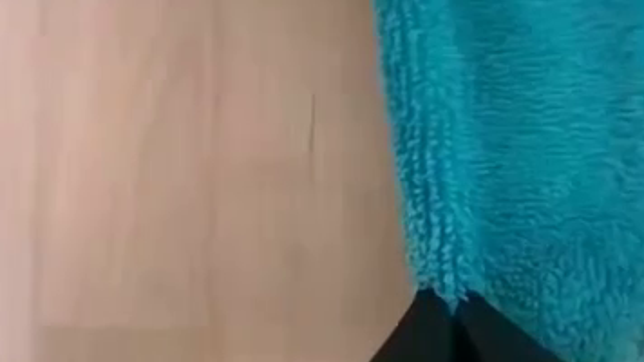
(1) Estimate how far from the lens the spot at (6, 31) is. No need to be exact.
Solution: Somewhere near 16 cm.
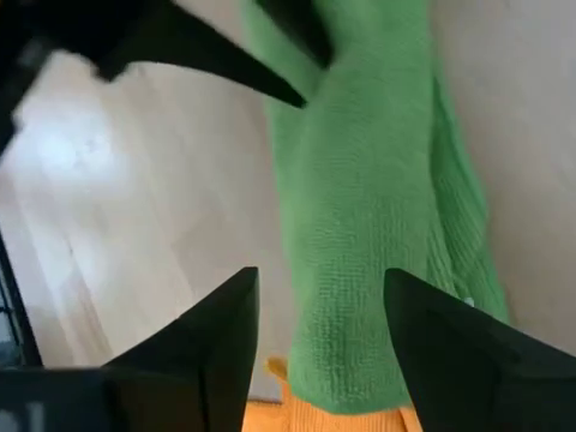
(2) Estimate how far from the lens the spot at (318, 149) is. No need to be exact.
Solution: Somewhere near 15 cm.
